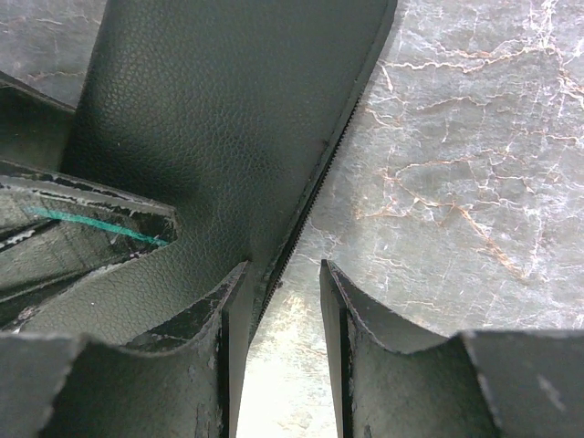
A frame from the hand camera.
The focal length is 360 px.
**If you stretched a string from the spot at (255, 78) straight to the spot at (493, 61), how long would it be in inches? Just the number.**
4

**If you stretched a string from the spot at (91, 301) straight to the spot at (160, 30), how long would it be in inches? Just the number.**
5

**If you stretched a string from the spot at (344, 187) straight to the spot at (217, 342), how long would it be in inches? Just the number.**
4

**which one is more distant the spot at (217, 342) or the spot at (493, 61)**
spot at (493, 61)

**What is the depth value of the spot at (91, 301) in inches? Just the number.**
6

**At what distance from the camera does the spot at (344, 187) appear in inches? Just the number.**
6

